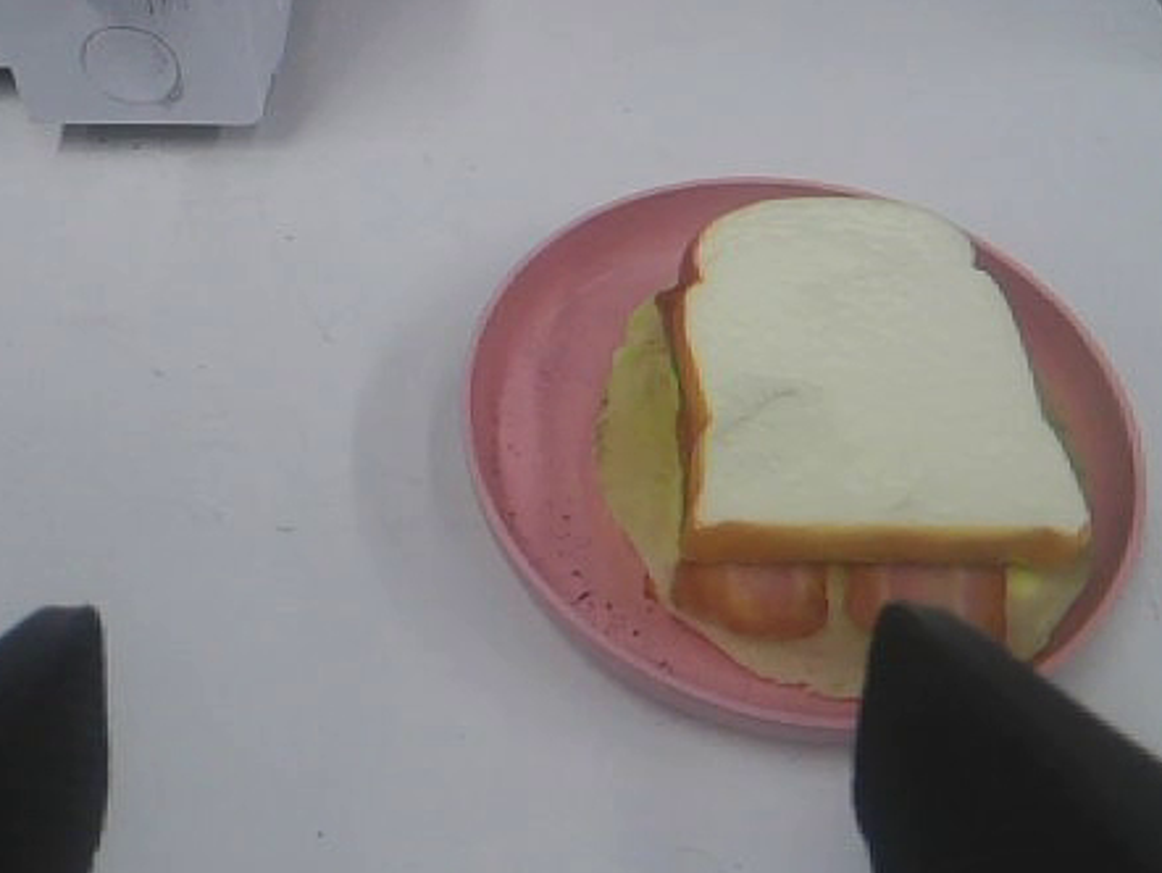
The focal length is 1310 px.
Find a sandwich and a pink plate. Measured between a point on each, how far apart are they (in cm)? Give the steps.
Sandwich: at (829, 443), depth ≈ 37.7 cm
Pink plate: at (553, 319), depth ≈ 46.2 cm
Gap in the image plane ≈ 8.4 cm
Depth gap = 46.2 − 37.7 = 8.5 cm
Straight-line distance = √(gap in the image plane² + depth gap²) = √(8.4² + 8.5²) = 12.0 cm
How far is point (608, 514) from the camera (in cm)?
41.5
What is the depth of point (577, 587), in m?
0.40
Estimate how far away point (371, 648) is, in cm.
39.5
